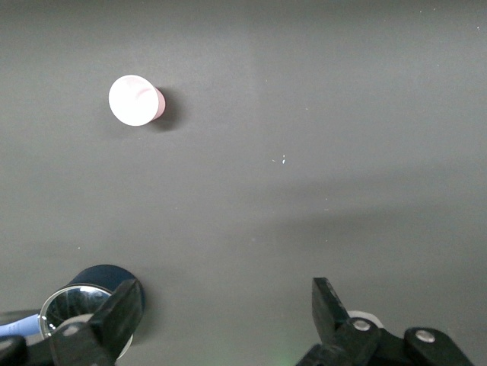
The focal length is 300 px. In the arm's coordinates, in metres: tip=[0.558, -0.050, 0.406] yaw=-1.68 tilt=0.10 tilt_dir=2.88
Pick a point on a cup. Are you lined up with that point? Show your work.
Cup: at (135, 102)
Going straight down, the gripper lands at: (243, 180)
Error right in the picture ≈ -0.162 m
Error up in the picture ≈ 0.139 m
Picture right, in the arm's axes = (cos(yaw), sin(yaw)) = (cos(-1.68), sin(-1.68)) = (-0.109, -0.994)
Picture up, in the arm's axes = (-sin(yaw), cos(yaw)) = (0.994, -0.109)
Move = error right * picture right + error up * picture up = -0.162 * (-0.109, -0.994) + 0.139 * (0.994, -0.109) = (0.156, 0.146) m
New position = tip + move = (0.558, -0.050) + (0.156, 0.146) = (0.714, 0.096) m
Length of the move = sqrt(0.156^2 + 0.146^2) = 0.214 m
Lined up (within 0.02 m)? 0.214 >= 0.02, so no
